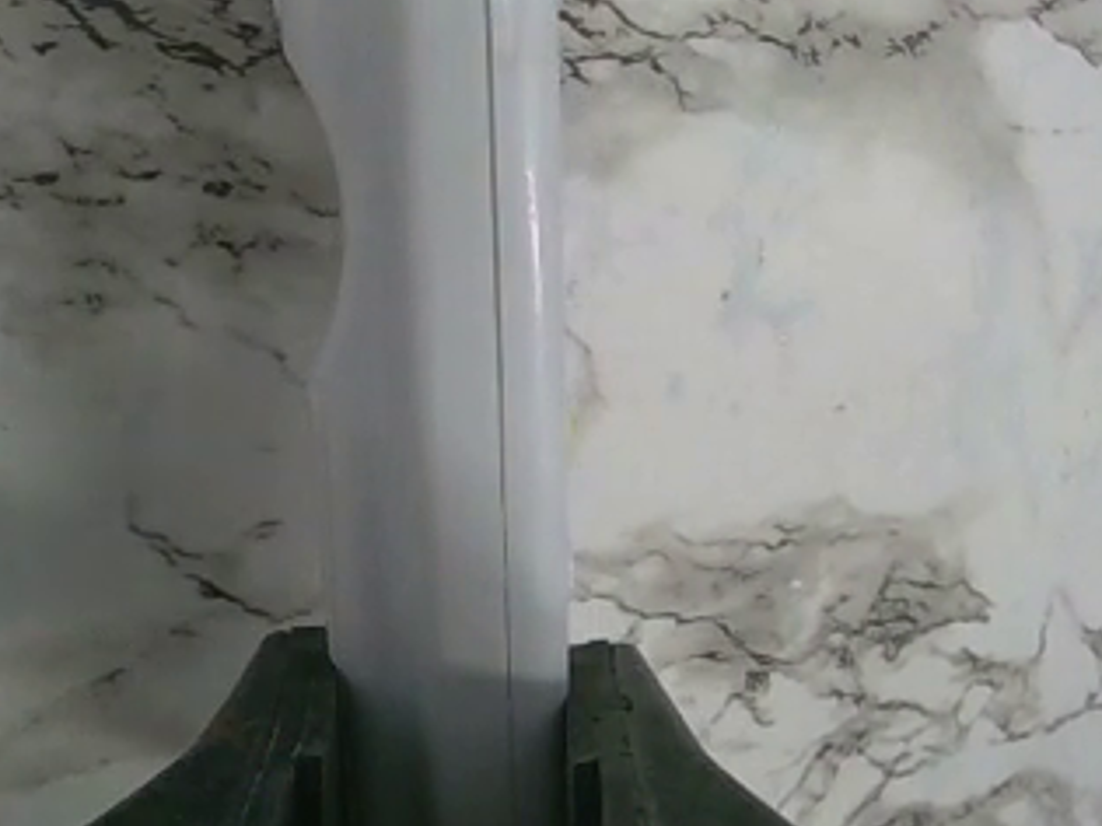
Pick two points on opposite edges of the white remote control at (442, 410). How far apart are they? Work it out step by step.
Real span ≈ 2.1 cm
Edges: (316, 415), (560, 407)
Span in pixels = √((560 − 316)² + (415 − 407)²) = 244 px
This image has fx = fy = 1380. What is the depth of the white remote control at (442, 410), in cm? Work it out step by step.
Depth = focal length × real span ÷ span in pixels = 1380 × 2.1 ÷ 244 = 11.9 cm
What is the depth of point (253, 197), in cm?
15.8
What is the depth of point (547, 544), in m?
0.12
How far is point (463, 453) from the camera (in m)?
0.11
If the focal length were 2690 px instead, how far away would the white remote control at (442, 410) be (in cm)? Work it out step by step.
Depth = focal length × real span ÷ span in pixels = 2690 × 2.1 ÷ 244 = 23.2 cm
